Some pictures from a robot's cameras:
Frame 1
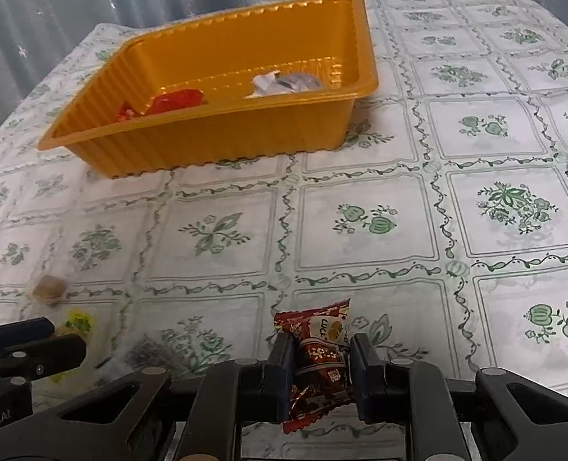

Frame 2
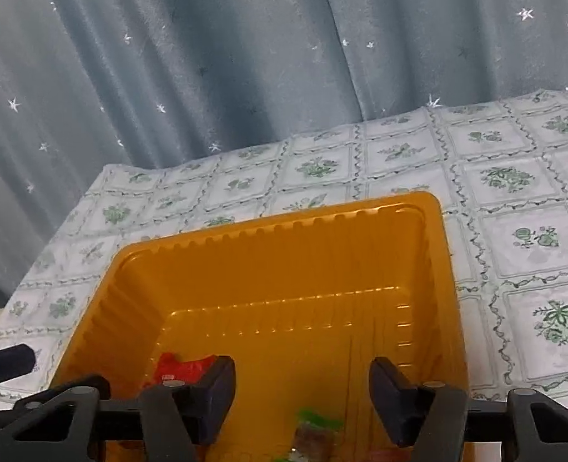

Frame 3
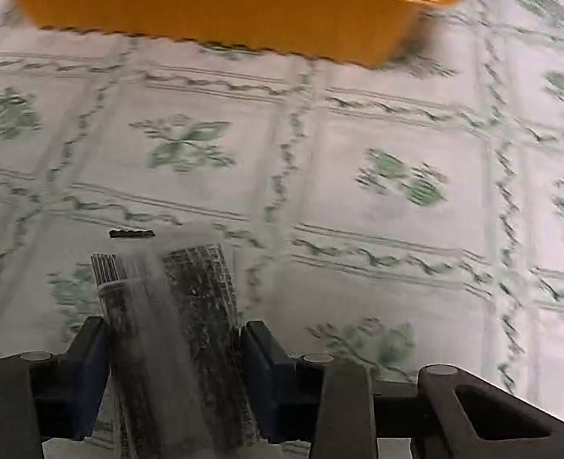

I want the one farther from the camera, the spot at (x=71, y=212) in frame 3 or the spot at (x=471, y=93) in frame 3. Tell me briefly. The spot at (x=471, y=93) in frame 3 is further.
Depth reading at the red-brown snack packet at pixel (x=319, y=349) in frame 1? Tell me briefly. Roughly 13.6 centimetres.
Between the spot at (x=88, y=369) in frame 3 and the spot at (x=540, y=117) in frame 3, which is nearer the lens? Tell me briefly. The spot at (x=88, y=369) in frame 3 is closer to the camera.
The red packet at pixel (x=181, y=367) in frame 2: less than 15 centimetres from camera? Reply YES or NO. NO.
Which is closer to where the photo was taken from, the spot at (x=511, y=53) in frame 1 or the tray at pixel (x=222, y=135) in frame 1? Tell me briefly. The tray at pixel (x=222, y=135) in frame 1 is nearer.
